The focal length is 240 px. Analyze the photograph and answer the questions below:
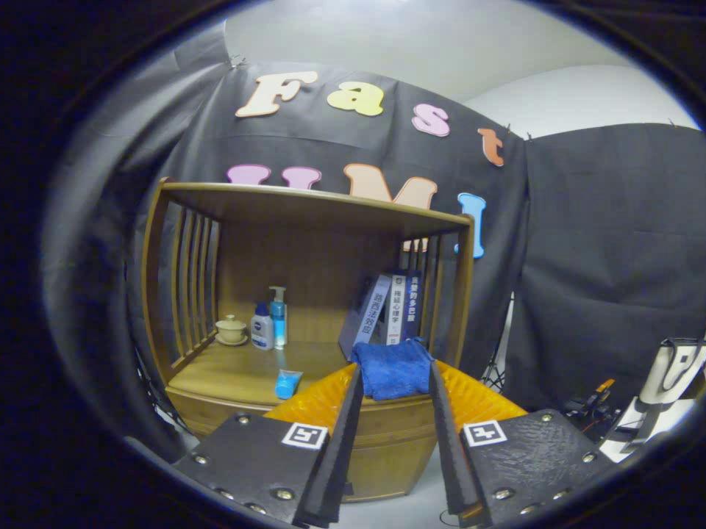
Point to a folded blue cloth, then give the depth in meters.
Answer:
(393, 367), 0.397 meters

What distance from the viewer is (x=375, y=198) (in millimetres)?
799

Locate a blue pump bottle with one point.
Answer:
(278, 316)

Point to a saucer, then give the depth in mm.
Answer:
(233, 344), 535 mm

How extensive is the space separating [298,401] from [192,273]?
49.9cm

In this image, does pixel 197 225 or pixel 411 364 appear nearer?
pixel 411 364

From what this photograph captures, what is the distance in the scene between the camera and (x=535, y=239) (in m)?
0.926

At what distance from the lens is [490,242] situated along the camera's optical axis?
93.1 centimetres

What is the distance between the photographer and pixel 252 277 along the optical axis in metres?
0.655

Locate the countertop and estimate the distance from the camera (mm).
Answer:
[238, 375], 401 mm

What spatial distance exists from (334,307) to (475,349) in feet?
2.459

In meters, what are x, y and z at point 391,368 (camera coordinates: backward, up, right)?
(-0.393, -0.215, 0.063)

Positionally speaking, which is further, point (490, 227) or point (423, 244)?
point (490, 227)

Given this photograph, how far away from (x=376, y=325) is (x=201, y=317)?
0.449 metres

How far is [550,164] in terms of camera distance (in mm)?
851

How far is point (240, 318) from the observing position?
0.642 metres

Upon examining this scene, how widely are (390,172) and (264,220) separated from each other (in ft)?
1.669

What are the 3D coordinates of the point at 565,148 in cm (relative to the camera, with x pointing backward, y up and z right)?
(-74.7, 76.2, 107.8)

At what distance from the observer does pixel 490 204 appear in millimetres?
936

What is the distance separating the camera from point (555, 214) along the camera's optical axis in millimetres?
826

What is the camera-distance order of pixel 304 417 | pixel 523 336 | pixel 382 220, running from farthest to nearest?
1. pixel 523 336
2. pixel 382 220
3. pixel 304 417

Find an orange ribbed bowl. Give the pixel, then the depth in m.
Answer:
(481,400), 0.080 m

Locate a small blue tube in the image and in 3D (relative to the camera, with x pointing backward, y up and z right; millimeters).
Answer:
[287, 383], at (-367, -234, -127)
